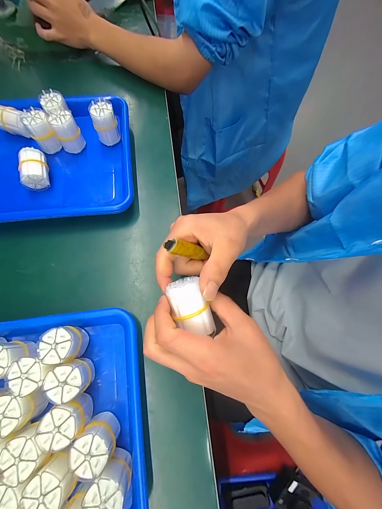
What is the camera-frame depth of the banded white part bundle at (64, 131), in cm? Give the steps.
Edges: (57, 113), (79, 153)
Physical span across the line of sight ≈ 7.7 cm
Apparent span = sqrt((79 - 57)^2 + (153 - 113)^2) = 46 px
Focal length ≈ 210 px
Depth = focal length * physical span / apparent span = 210 * 7.7 / 46 = 35.2 cm
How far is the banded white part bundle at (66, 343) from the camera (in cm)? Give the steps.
Edges: (36, 345), (88, 345)
Physical span across the line of sight ≈ 6.5 cm
Apparent span = 88 - 36 = 52 px
Depth = focal length * physical span / apparent span = 210 * 6.5 / 52 = 26.2 cm
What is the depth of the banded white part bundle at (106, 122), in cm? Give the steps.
Edges: (97, 98), (112, 146)
Physical span across the line of sight ≈ 8.6 cm
Apparent span = sqrt((112 - 97)^2 + (146 - 98)^2) = 50 px
Depth = focal length * physical span / apparent span = 210 * 8.6 / 50 = 36.1 cm
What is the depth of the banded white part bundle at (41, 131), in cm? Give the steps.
Edges: (28, 109), (53, 154)
Physical span across the line of sight ≈ 8.8 cm
Apparent span = sqrt((53 - 28)^2 + (154 - 109)^2) = 51 px
Depth = focal length * physical span / apparent span = 210 * 8.8 / 51 = 36.2 cm
